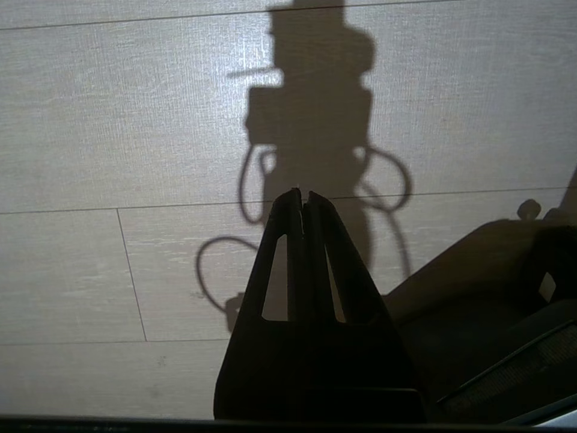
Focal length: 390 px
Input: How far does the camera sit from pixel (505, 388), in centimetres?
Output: 29.2 cm
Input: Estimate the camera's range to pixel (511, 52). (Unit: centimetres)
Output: 40.6 cm
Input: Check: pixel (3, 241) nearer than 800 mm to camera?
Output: Yes
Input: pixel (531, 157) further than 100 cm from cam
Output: No
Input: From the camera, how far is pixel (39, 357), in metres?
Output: 0.537 m
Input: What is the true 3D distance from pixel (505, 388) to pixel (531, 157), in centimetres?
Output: 27.2 cm
